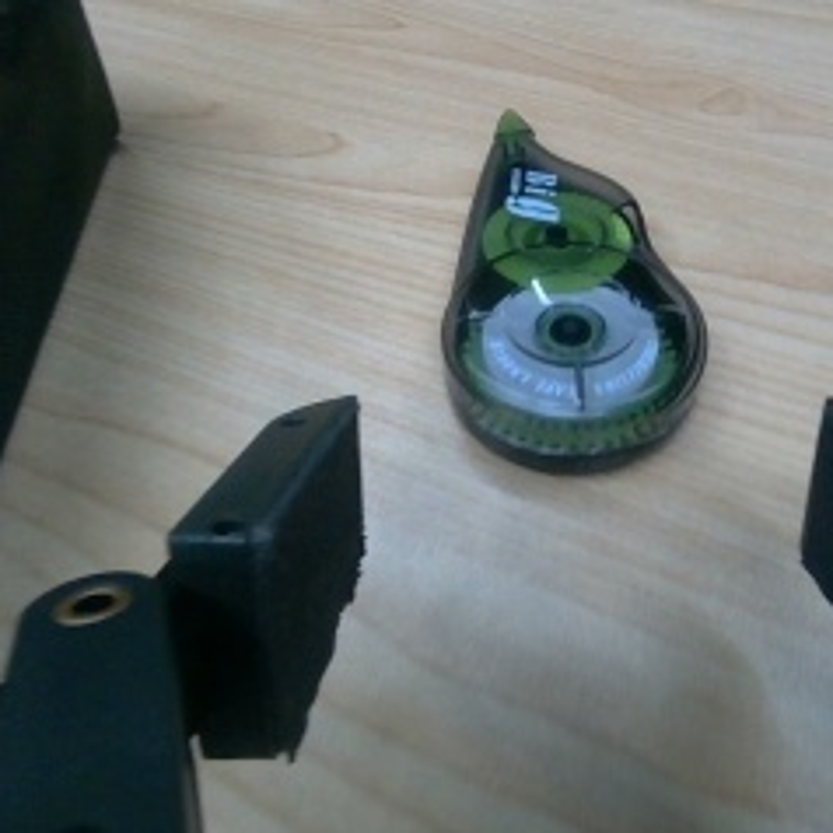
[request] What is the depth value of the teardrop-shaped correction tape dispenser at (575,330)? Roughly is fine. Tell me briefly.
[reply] Along the camera's viewing axis, the teardrop-shaped correction tape dispenser at (575,330) is 0.14 m out.
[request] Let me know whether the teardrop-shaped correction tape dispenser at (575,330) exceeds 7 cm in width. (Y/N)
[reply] N
